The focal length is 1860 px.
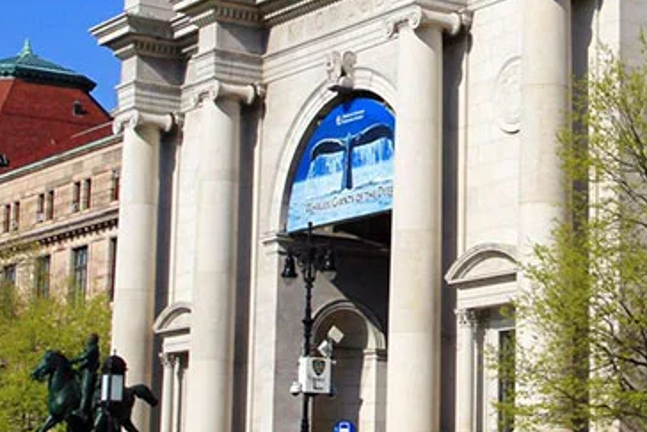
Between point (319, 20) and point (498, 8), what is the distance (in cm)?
938

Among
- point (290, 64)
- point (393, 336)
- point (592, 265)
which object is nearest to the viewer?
point (592, 265)

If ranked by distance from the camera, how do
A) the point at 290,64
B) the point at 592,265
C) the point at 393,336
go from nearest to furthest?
the point at 592,265, the point at 393,336, the point at 290,64

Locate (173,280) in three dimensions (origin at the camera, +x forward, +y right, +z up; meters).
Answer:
(61.77, -4.95, -2.11)

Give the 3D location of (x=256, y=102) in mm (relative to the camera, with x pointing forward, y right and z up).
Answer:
(58087, -2074, 3542)

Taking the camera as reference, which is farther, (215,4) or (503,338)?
(215,4)

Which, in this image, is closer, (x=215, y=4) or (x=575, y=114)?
(x=575, y=114)

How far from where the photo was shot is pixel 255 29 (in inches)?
2295

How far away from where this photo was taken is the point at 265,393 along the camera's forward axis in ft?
184

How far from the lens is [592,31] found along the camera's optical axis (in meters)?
44.1

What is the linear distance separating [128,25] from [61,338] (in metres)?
17.6

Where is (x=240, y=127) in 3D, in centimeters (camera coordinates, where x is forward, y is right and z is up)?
(5793, -256, 276)

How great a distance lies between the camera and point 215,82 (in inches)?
2255

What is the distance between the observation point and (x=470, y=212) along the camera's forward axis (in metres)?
47.7

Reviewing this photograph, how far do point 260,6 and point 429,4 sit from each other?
10.8m

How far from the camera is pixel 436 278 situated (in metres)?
47.5

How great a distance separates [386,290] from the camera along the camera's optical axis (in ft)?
188

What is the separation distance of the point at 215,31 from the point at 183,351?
407 inches

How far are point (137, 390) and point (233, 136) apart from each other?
8366 millimetres

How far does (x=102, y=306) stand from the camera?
7923 centimetres

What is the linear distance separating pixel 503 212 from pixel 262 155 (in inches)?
518

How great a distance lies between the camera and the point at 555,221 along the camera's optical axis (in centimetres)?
4235

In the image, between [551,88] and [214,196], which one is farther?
[214,196]
